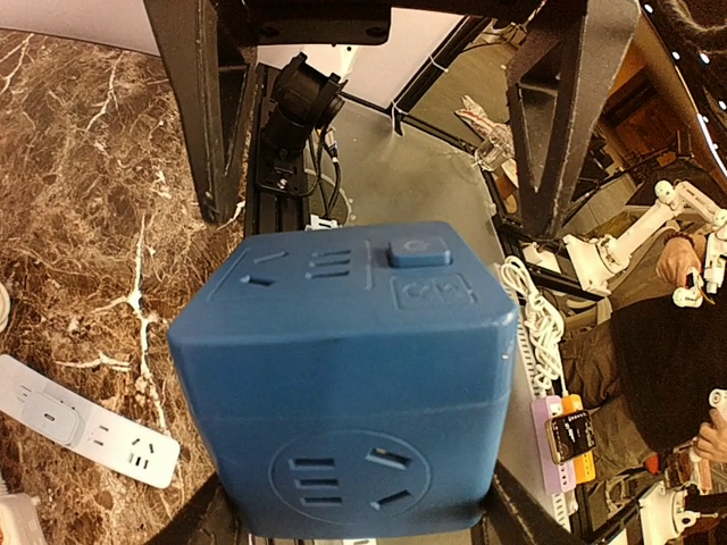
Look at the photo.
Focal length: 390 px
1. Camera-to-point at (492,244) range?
72.1 centimetres, roughly.
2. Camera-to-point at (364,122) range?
69.5 centimetres, roughly.
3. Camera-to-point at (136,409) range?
29.0 centimetres, roughly.
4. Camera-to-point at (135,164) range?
40.2 centimetres, roughly.
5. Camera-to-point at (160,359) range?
32.4 centimetres, roughly.
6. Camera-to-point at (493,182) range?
86.7 centimetres, roughly.
